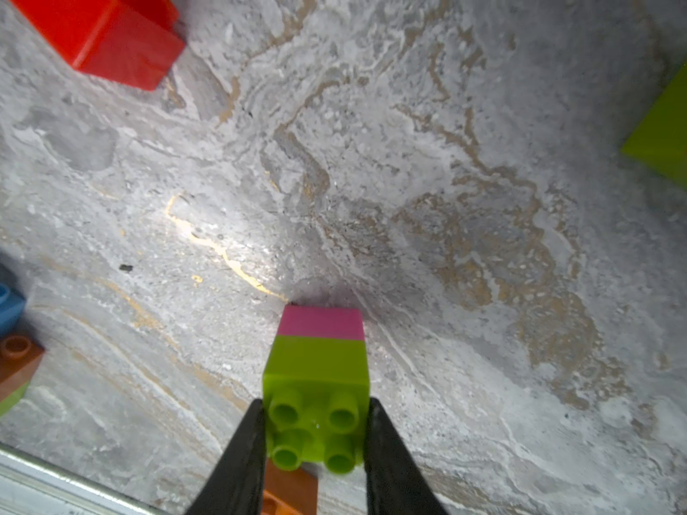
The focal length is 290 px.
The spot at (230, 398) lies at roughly 0.132 metres from the camera.
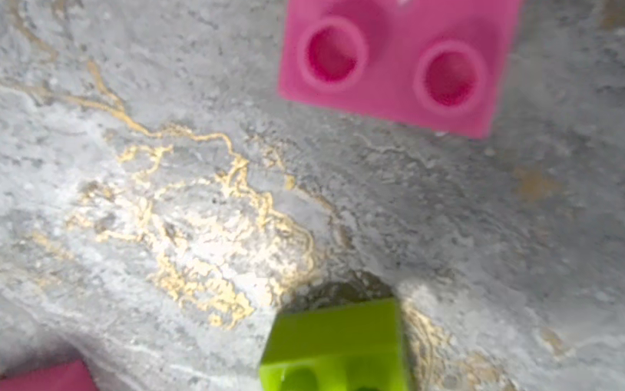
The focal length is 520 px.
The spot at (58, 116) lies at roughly 0.124 metres from the camera.
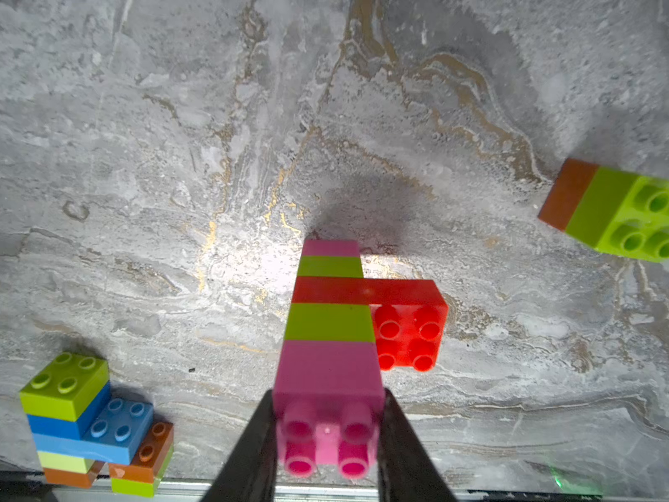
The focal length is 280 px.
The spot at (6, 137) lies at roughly 0.136 metres from the camera.
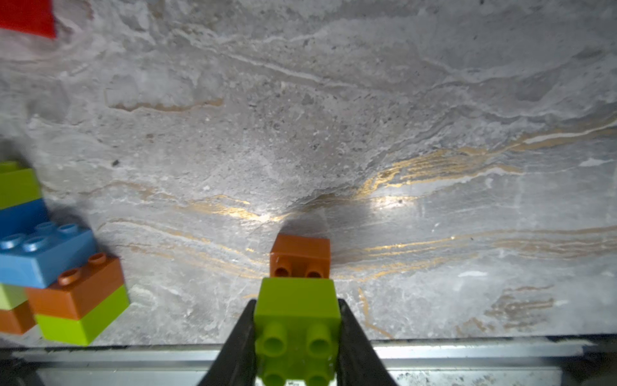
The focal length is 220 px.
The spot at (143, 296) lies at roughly 0.156 metres from the camera.
